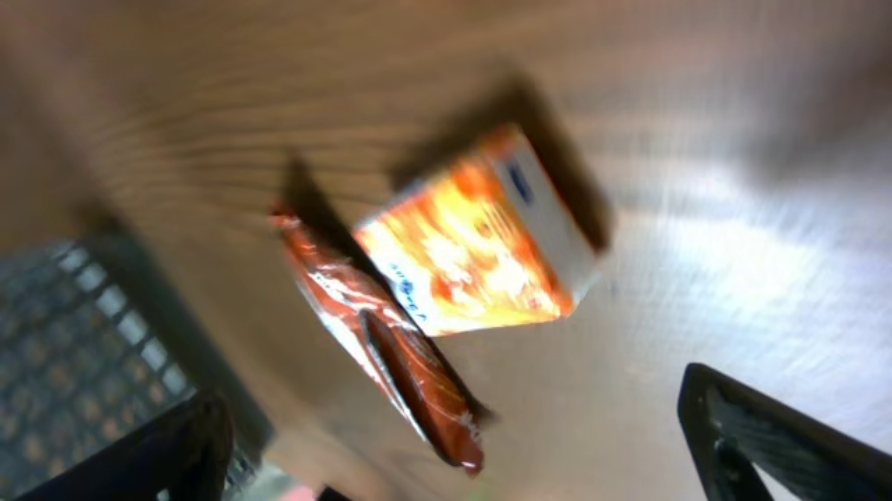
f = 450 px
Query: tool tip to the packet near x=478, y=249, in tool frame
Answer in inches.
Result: Right by 0.4 in, up by 0.7 in, forward by 1.7 in
